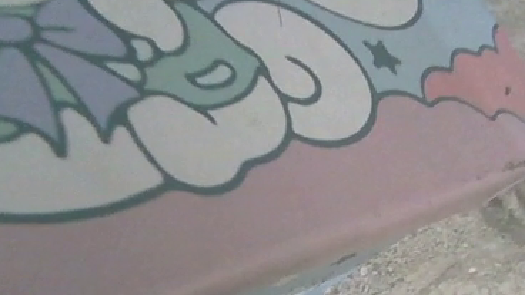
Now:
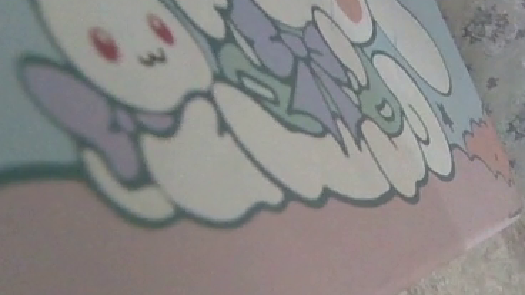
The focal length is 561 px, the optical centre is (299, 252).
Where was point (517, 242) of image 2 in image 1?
out of view
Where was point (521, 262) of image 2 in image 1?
out of view
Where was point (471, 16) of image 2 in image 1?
out of view
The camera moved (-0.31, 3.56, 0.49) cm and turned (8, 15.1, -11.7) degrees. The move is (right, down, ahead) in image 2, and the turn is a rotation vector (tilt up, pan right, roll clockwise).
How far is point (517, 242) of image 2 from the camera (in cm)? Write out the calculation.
Match in image 1: out of view, so can't triangulate
Estimated depth ≈ 45.2 cm
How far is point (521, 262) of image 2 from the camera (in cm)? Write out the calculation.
Match in image 1: out of view, so can't triangulate
Estimated depth ≈ 43.6 cm
